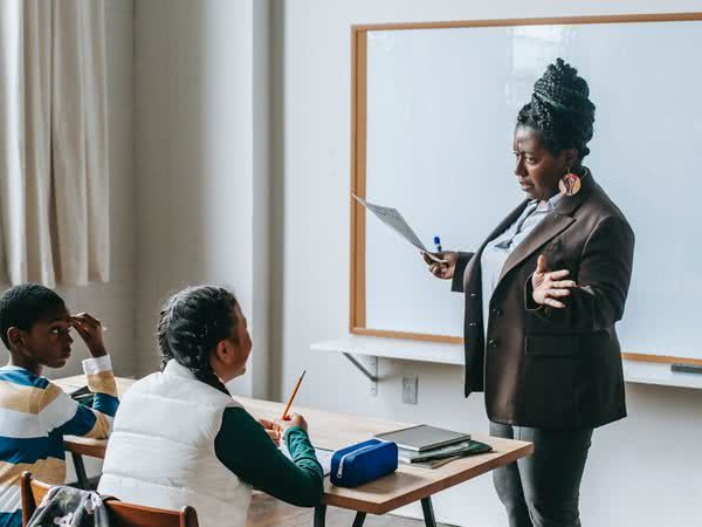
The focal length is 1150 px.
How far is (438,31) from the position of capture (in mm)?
4206

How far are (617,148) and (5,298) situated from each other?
2.11m

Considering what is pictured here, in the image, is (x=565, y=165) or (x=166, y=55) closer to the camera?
(x=565, y=165)

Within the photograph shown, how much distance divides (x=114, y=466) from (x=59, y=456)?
1.57 ft

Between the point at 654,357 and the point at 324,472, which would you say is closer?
the point at 324,472

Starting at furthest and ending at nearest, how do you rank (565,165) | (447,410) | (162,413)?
(447,410) → (565,165) → (162,413)

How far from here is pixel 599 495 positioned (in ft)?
13.4

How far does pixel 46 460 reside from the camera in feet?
8.74

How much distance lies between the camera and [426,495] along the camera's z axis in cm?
251

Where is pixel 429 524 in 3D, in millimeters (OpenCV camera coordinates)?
(216, 713, 3159)

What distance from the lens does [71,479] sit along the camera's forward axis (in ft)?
15.3

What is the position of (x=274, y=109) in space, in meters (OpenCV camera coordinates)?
(-0.31, -0.63, 4.68)

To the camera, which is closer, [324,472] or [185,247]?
[324,472]

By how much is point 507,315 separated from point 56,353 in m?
1.43

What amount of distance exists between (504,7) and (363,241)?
1021 mm

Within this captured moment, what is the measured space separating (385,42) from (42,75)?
4.31 ft

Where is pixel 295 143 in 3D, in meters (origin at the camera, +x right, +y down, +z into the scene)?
(-0.22, -0.48, 4.63)

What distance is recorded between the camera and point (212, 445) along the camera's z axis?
2.21 m

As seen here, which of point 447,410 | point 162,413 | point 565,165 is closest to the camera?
point 162,413

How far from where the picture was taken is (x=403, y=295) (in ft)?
14.3

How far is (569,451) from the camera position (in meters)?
3.36

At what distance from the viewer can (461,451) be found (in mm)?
2731

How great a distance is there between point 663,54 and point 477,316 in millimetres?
1058
